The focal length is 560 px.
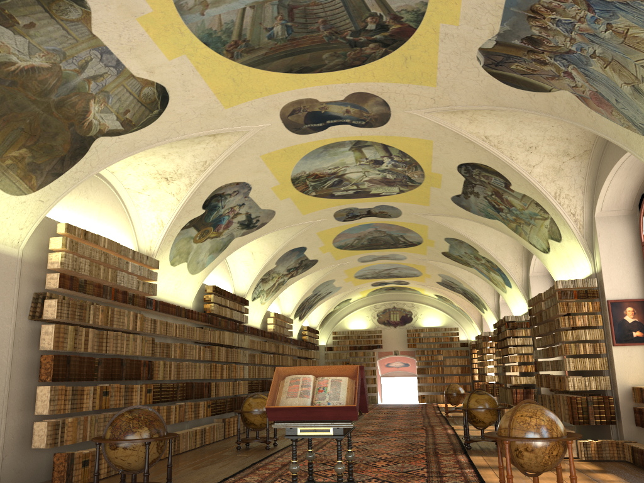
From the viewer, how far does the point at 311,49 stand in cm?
990

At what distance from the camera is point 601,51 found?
7.69 m

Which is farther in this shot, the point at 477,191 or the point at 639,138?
the point at 477,191

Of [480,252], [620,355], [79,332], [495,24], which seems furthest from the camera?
[480,252]

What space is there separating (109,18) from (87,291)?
5.41m

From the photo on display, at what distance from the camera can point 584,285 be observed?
40.8ft

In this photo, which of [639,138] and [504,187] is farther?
[504,187]

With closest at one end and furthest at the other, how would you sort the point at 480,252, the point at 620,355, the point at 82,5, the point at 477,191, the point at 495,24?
1. the point at 82,5
2. the point at 495,24
3. the point at 620,355
4. the point at 477,191
5. the point at 480,252

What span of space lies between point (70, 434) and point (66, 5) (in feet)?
24.1

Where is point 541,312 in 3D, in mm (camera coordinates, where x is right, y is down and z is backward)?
(5662, 1540, -14406)

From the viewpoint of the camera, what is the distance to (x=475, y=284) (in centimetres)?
2782

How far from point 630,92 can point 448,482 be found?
672 cm

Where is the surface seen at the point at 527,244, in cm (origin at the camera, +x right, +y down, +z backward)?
(605, -25, -1642)

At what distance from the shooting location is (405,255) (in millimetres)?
26610

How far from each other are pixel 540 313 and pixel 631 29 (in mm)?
8871

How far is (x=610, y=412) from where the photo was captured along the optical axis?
11767mm

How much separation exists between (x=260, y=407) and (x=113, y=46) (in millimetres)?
9571

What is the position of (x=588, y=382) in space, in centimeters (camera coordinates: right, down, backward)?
(573, 279, -1201)

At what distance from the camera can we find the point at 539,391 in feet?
64.5

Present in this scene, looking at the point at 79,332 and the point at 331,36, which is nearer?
the point at 331,36

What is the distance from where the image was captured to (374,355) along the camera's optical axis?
37339mm

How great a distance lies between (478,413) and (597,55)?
894 cm

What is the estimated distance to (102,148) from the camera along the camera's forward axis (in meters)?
10.6
